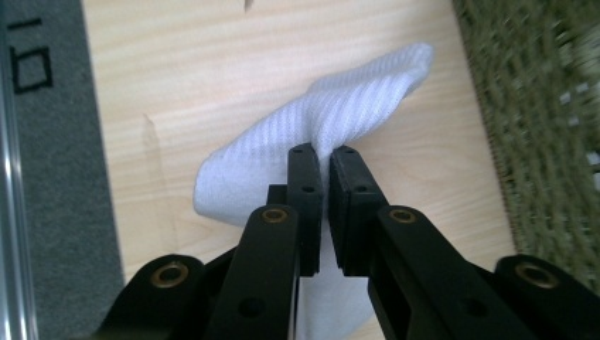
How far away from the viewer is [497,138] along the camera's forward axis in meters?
0.184

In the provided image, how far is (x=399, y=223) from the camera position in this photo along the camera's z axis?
0.074 metres

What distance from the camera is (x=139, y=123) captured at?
0.198 metres

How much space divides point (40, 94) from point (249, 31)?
0.981 meters

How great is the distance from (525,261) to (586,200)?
0.363 feet

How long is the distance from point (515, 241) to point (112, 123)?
26.5 centimetres

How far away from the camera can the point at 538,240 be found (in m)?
0.168

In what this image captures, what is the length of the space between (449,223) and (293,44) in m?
0.151

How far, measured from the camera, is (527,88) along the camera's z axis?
0.156m

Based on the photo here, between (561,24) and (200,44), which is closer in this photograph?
(561,24)

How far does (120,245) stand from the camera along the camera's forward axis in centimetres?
19.0

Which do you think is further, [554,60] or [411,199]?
[411,199]

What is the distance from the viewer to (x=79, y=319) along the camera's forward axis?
812 millimetres

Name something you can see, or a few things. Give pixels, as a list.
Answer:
- white sock [283,152]

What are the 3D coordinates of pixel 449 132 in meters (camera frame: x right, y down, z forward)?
(0.096, -0.024, 0.195)

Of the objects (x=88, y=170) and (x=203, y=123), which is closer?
(x=203, y=123)

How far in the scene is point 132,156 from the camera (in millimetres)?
196

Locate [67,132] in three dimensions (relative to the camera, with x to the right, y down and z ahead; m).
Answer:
(-0.654, -0.104, 0.858)
